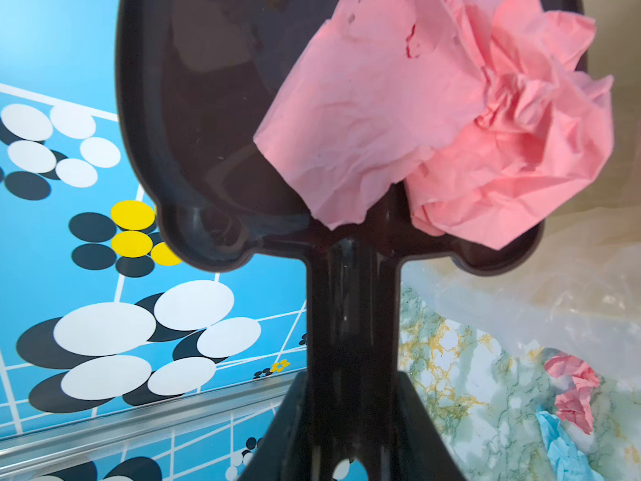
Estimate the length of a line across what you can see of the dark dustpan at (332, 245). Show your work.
Physical span ≈ 11.8 cm
Endpoints: (171, 245), (536, 245)
Span in the image = 536 - 171 = 365 px
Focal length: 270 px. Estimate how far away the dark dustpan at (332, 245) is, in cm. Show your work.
Depth = focal length * physical span / span in the image = 270 * 11.8 / 365 = 8.7 cm
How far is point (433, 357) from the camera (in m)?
0.466
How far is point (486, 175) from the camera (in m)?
0.075
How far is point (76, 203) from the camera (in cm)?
24.0
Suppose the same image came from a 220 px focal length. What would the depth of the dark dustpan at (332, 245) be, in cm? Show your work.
Depth = focal length * physical span / span in the image = 220 * 11.8 / 365 = 7.1 cm
